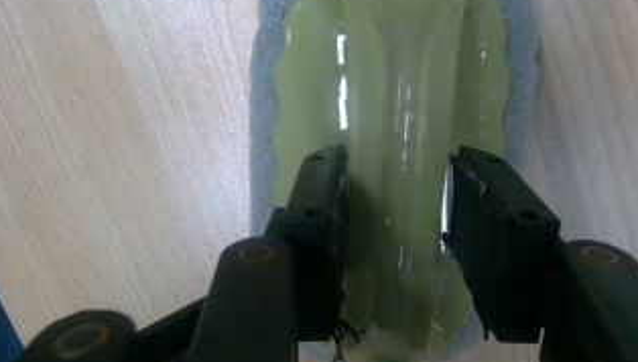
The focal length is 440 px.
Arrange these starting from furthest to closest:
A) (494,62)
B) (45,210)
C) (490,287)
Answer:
(45,210), (494,62), (490,287)

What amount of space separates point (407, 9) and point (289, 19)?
0.090 feet

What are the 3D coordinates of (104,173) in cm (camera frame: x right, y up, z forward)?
(-7.3, 0.3, 15.8)

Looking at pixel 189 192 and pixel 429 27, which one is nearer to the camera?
pixel 429 27

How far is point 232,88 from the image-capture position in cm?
14.6

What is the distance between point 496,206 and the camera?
0.077m

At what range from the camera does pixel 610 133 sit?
137 mm

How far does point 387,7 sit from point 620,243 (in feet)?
0.403

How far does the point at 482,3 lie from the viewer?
0.312 feet

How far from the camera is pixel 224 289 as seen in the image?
66 mm

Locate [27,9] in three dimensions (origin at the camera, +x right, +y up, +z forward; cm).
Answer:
(-9.2, 5.5, 14.6)

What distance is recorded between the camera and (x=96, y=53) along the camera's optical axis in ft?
0.483

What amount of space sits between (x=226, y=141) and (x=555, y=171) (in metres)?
0.111

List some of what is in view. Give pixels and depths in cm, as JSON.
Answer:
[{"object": "yellow-green sponge holder", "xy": [395, 64], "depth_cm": 8.9}]

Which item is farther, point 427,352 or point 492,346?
point 492,346

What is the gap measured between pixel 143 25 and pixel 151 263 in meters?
0.082

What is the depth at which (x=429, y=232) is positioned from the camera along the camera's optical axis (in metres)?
0.093

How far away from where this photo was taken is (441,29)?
8.8cm
